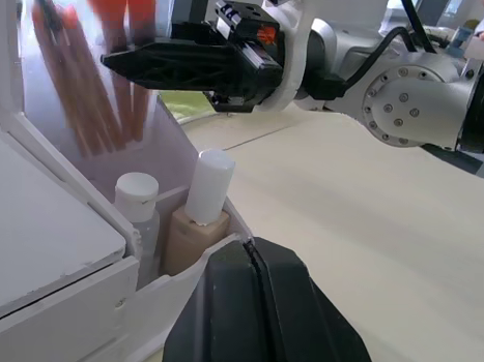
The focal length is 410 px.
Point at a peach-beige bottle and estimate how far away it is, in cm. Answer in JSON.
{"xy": [199, 223], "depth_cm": 27.6}
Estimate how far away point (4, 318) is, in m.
0.145
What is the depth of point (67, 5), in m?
0.223
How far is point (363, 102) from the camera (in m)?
0.283
